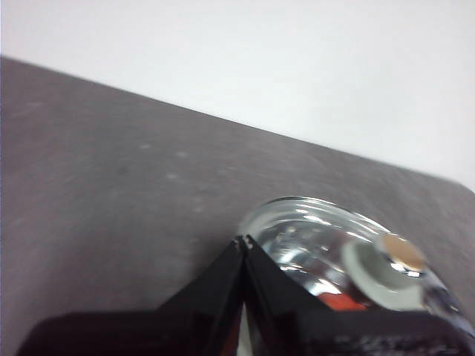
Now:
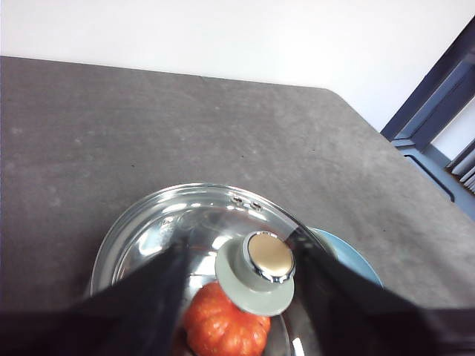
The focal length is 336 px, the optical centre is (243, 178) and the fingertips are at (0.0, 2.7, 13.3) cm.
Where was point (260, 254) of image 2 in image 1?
[392, 248]
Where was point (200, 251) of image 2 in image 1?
[313, 278]
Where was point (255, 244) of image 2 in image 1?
[388, 240]
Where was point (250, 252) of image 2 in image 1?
[383, 245]
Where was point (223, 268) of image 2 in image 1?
[353, 264]
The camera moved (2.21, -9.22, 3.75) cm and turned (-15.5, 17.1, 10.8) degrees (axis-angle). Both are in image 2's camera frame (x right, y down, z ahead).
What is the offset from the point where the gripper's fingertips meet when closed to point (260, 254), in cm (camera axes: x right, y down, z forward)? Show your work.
Same point in image 1: (392, 248)
Lens distortion: small
With the camera's turn undone = (392, 248) rotated by (15.5, -17.1, -10.8) degrees = (283, 137)
Shift in y = 137 - 254 = -117 px
Pixels from centre = 137 - 178 = -41 px
Depth = (focal length * move down - pixels from centre * move ahead) / shift = (336 * (-9.22) - (-41) * 3.75) / (-117) = (-3097.92 - (-153.75)) / (-117) = -2944.17 / (-117) = 25.2 cm
Right of the camera = (x - centre x) * depth / focal length = (260 - 243) * 25.2 / 336 = 1.3 cm
Down from the camera = (y - centre y) * depth / focal length = (254 - 178) * 25.2 / 336 = 5.7 cm
Offset = (right, down, depth) - fingertips = (1.3, 5.7, 25.2) - (0.0, 2.7, 13.3) = (1.3, 3.0, 11.9) cm
Would closing now pinch that exact spot? no
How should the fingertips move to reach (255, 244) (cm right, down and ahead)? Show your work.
Same point in image 1: (388, 240)
Lens distortion: small
With the camera's turn undone = (388, 240) rotated by (15.5, -17.1, -10.8) degrees = (279, 130)
Shift in y = 130 - 244 = -114 px
Pixels from centre = 130 - 178 = -48 px
Depth = (focal length * move down - pixels from centre * move ahead) / shift = (336 * (-9.22) - (-48) * 3.75) / (-114) = (-3097.92 - (-180)) / (-114) = -2917.92 / (-114) = 25.6 cm
Right of the camera = (x - centre x) * depth / focal length = (255 - 243) * 25.6 / 336 = 0.9 cm
Down from the camera = (y - centre y) * depth / focal length = (244 - 178) * 25.6 / 336 = 5.0 cm
Offset = (right, down, depth) - fingertips = (0.9, 5.0, 25.6) - (0.0, 2.7, 13.3) = (0.9, 2.3, 12.3) cm
Would closing now pinch that exact spot? no
